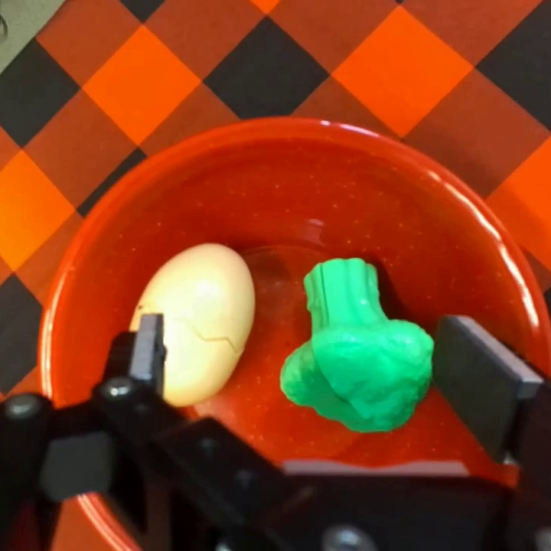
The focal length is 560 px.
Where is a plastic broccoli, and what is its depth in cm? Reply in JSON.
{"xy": [357, 372], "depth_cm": 17.4}
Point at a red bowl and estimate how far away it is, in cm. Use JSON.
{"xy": [300, 190], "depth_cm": 20.6}
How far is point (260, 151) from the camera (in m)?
0.192
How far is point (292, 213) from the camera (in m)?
0.218
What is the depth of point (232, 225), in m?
0.221
